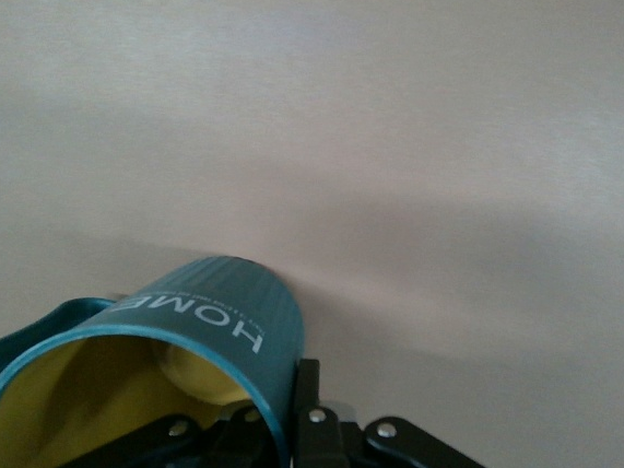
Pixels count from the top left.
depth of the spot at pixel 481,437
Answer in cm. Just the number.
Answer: 20.6
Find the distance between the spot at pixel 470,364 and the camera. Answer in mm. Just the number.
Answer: 199
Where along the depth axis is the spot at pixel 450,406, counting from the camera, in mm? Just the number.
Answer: 204
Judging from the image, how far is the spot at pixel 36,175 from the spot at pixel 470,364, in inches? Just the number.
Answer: 8.7
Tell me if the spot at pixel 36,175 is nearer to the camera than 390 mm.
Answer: yes
